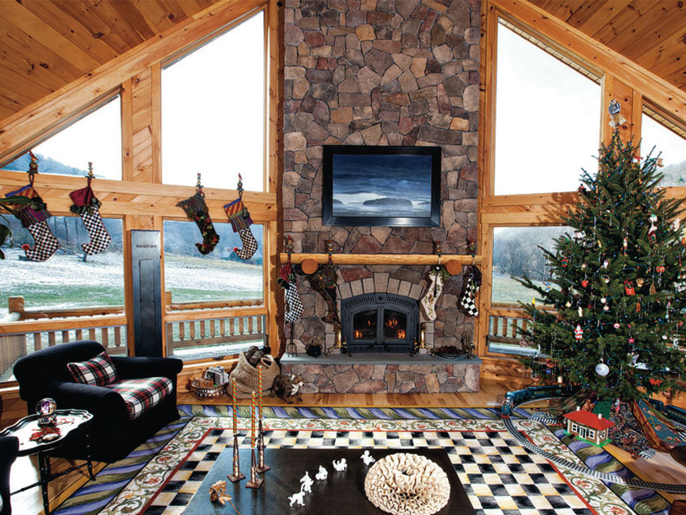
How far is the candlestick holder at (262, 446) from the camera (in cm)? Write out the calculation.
Opposite edges: (259, 411), (266, 471)
Real span ≈ 34.9 cm
Span in the image = √((266 - 259)² + (471 - 411)²) = 60 px
Focal length ≈ 410 px
Depth = focal length · real span / span in the image = 410 · 34.9 / 60 = 238.5 cm
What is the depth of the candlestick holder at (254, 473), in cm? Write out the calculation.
Opposite edges: (256, 448), (250, 488)
Real span ≈ 21.6 cm
Span in the image = √((256 - 250)² + (488 - 448)²) = 40 px
Depth = focal length · real span / span in the image = 410 · 21.6 / 40 = 221.4 cm
